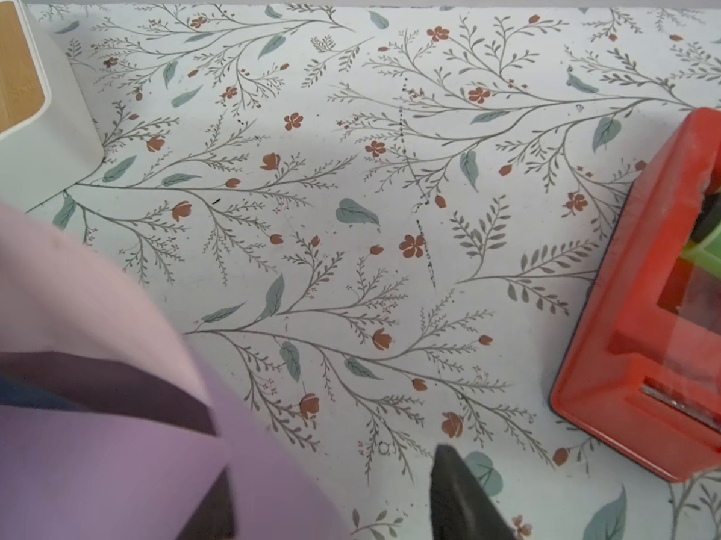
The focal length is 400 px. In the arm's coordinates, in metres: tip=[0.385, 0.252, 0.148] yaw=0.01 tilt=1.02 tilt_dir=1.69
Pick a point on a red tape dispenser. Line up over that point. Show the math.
Red tape dispenser: at (714, 241)
Where the gripper would land: (391, 489)
Error right in the picture ≈ 0.145 m
Error up in the picture ≈ 0.084 m
Picture right, in the arm's axes = (cos(yaw), sin(yaw)) = (cos(0.01), sin(0.01)) = (1.000, 0.010)
Picture up, in the arm's axes = (-sin(yaw), cos(yaw)) = (-0.010, 1.000)
Move = error right · picture right + error up · picture up = 0.145 · (1.000, 0.010) + 0.084 · (-0.010, 1.000) = (0.144, 0.085) m
Target = tip + move = (0.385, 0.252) + (0.144, 0.085) = (0.529, 0.337) m
Length of the move = √(0.144² + 0.085²) = 0.167 m
Lined up before the move (within 0.02 m)? 0.167 ≥ 0.02, so no
